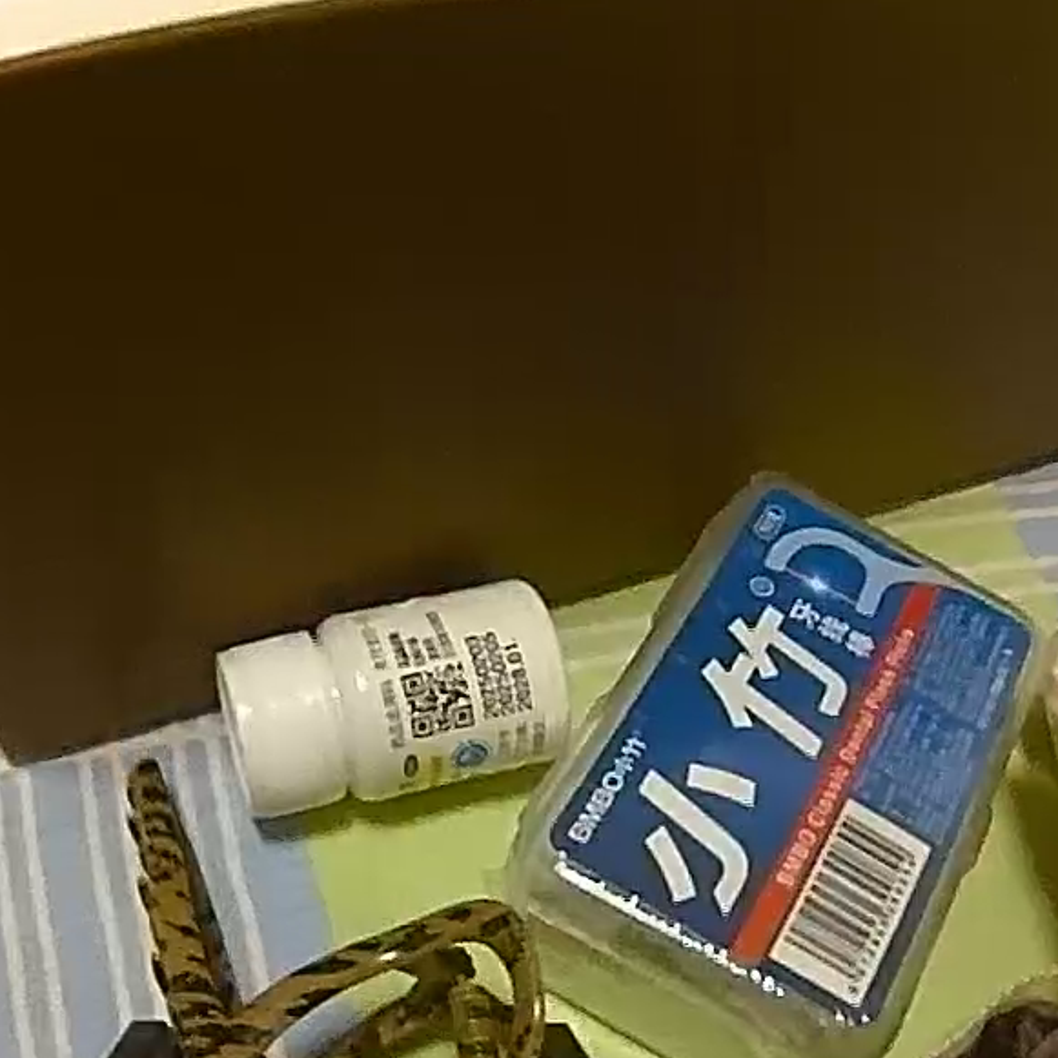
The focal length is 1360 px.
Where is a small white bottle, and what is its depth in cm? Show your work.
Position in the image: (417, 692)
Edges: (231, 738), (561, 659)
Size in the image = sqrt((561 - 231)^2 + (738 - 659)^2) = 339 px
True size ≈ 4.7 cm
Distance = focal length * true size / size in the image = 1360 * 4.7 / 339 = 18.9 cm
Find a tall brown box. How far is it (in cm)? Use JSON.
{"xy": [417, 77], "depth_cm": 12.1}
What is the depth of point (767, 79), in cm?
13.5
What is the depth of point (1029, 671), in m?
0.19
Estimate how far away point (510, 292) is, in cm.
15.3
